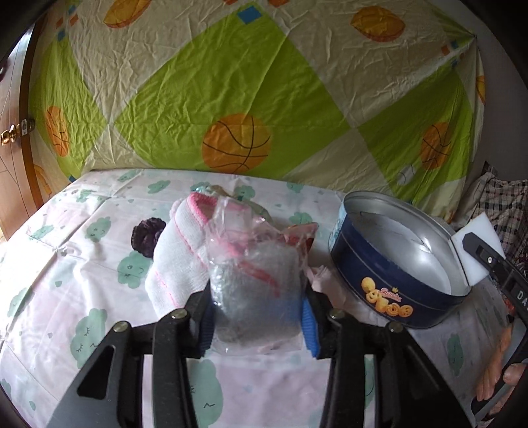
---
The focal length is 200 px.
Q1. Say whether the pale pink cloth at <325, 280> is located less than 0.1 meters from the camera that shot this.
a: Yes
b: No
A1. b: No

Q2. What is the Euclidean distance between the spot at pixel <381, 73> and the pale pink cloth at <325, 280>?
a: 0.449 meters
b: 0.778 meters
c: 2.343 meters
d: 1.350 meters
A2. a: 0.449 meters

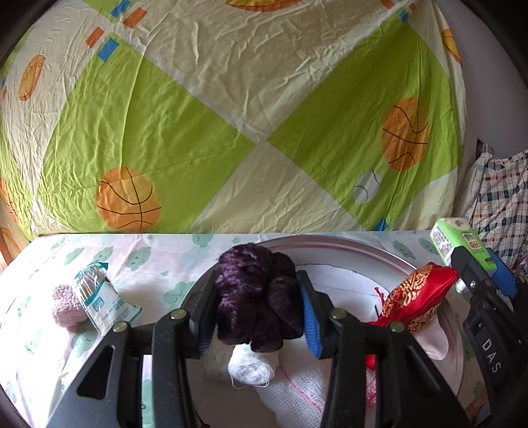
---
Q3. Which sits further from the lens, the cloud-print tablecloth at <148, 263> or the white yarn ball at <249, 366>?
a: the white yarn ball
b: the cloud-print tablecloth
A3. b: the cloud-print tablecloth

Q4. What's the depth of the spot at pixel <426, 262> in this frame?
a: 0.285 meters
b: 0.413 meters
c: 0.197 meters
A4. a: 0.285 meters

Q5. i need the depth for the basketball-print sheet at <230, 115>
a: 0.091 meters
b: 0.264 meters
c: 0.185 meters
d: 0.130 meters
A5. b: 0.264 meters

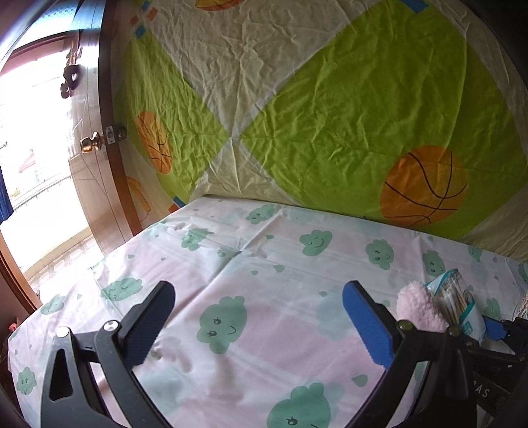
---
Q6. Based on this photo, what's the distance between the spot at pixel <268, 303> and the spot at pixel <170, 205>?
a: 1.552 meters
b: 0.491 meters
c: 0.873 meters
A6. b: 0.491 meters

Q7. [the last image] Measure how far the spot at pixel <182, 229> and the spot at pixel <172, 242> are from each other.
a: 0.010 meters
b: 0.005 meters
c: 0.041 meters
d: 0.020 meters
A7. c: 0.041 meters

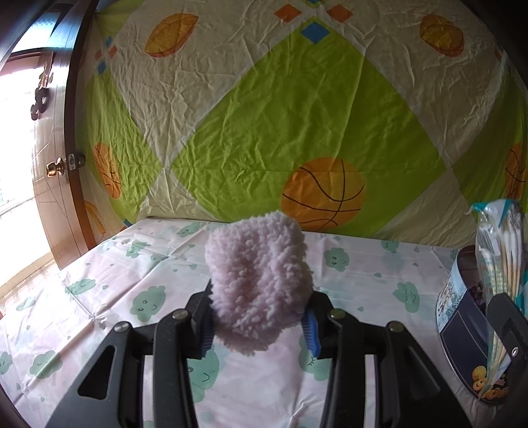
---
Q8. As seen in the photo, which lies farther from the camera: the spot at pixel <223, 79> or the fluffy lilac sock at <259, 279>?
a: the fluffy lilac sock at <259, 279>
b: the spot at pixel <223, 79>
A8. b: the spot at pixel <223, 79>

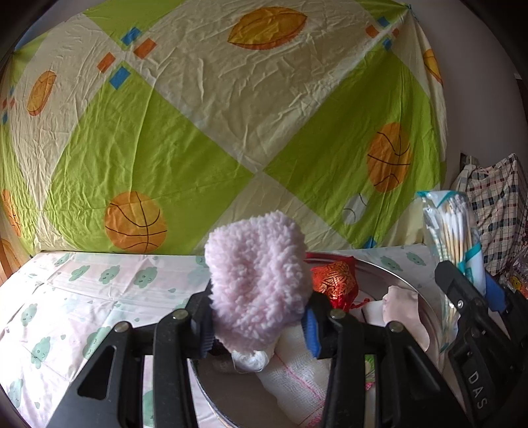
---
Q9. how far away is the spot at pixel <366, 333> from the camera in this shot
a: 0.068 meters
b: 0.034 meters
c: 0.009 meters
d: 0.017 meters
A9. a: 0.068 meters

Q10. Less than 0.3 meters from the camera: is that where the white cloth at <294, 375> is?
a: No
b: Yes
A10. b: Yes

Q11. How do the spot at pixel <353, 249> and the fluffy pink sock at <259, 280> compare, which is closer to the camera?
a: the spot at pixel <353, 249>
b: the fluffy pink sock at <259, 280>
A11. b: the fluffy pink sock at <259, 280>

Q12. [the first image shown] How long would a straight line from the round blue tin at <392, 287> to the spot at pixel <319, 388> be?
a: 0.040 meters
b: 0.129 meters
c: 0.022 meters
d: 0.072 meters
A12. b: 0.129 meters

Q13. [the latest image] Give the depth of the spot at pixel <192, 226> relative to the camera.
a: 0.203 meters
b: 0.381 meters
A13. b: 0.381 meters

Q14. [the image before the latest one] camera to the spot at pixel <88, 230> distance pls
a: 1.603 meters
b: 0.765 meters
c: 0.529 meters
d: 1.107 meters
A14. c: 0.529 meters

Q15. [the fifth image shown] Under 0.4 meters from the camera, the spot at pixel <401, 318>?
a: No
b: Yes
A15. b: Yes

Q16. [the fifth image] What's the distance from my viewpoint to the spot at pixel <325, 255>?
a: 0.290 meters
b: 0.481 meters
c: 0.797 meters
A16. a: 0.290 meters

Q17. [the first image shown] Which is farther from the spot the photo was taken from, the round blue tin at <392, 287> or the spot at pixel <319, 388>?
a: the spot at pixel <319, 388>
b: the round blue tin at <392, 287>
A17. b: the round blue tin at <392, 287>

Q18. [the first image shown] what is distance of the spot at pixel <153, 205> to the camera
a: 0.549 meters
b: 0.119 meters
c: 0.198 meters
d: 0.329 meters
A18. d: 0.329 meters

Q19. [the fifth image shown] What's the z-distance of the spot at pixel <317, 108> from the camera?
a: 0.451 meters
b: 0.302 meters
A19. b: 0.302 meters

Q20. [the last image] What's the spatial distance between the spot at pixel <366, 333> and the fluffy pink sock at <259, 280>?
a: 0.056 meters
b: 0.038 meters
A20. a: 0.056 meters

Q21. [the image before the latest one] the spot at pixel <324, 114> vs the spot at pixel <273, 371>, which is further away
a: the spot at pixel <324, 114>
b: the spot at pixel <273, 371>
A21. a: the spot at pixel <324, 114>

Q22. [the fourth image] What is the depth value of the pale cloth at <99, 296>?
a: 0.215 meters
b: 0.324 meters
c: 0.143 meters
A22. a: 0.215 meters

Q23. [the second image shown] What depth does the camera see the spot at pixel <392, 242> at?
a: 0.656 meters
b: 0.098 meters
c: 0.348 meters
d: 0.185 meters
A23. c: 0.348 meters

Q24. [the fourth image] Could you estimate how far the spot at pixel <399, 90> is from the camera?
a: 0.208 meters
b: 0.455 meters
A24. a: 0.208 meters

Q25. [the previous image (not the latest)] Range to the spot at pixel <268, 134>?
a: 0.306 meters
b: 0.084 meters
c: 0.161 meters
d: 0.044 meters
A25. a: 0.306 meters

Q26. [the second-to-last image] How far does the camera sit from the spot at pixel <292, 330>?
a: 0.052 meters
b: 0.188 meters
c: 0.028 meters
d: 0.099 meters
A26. b: 0.188 meters

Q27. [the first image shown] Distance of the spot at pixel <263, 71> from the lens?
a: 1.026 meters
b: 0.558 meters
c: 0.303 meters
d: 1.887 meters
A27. c: 0.303 meters

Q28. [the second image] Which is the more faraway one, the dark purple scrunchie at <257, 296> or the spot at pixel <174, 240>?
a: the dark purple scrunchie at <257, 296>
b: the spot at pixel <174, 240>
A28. b: the spot at pixel <174, 240>

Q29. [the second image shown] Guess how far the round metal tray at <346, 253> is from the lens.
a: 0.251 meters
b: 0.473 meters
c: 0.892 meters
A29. a: 0.251 meters

